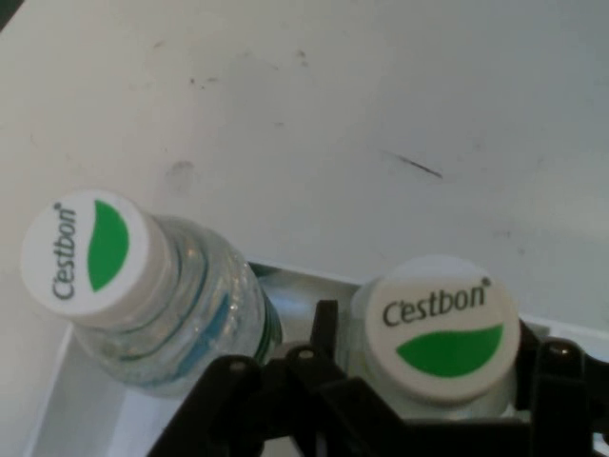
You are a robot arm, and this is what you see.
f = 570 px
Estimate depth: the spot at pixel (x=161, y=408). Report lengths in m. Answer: 0.305 m
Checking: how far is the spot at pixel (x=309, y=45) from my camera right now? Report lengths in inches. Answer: 14.6 in
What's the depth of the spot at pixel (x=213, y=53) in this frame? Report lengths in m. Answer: 0.376 m
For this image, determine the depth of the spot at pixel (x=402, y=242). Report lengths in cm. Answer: 32.2 cm
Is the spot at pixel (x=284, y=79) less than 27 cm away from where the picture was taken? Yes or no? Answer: no
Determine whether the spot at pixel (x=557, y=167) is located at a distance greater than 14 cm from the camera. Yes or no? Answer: yes
